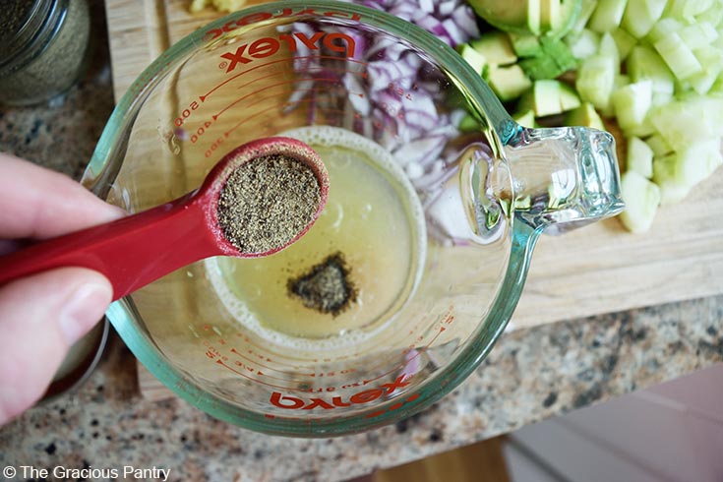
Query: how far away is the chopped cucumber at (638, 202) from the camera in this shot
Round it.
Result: 36cm
